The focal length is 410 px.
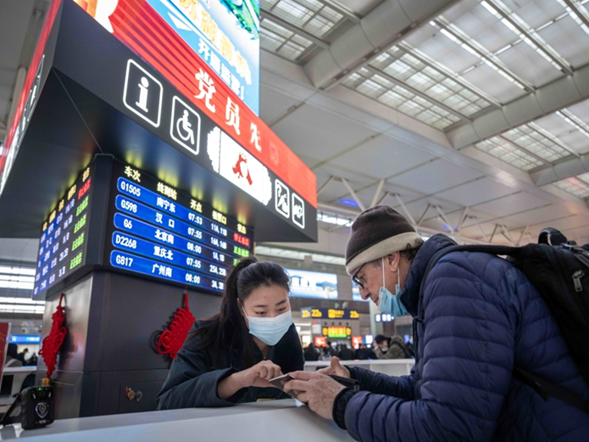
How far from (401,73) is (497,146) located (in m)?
3.98

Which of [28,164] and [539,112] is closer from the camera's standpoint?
[28,164]

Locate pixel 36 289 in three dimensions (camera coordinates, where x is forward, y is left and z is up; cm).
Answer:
(440, 272, -73)

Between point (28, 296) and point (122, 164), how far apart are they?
12.9 metres

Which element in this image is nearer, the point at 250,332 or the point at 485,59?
the point at 250,332

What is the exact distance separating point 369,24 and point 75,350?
5.41 metres

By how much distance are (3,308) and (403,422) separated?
15.4 meters

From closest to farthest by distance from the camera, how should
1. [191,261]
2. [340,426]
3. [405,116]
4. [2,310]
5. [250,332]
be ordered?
[340,426] → [250,332] → [191,261] → [405,116] → [2,310]

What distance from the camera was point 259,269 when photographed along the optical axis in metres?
2.05

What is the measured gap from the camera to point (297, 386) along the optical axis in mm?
1175

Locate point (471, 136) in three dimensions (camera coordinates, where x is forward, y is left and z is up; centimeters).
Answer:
(864, -376, 180)

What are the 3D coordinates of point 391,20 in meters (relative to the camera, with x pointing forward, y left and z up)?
(5.59, -1.32, 2.74)

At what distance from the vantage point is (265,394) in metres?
1.91

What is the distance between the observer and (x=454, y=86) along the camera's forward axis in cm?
761

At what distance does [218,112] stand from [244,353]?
2.14 meters

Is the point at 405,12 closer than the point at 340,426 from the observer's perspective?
No

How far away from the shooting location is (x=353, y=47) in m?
6.14

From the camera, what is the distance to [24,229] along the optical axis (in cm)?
494

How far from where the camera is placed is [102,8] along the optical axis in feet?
7.74

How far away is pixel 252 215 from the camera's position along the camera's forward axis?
14.2 ft

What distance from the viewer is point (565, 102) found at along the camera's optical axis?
7.38m

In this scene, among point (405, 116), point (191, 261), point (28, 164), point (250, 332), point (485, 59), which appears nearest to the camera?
point (250, 332)

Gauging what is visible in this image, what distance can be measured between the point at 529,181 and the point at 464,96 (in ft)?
14.6
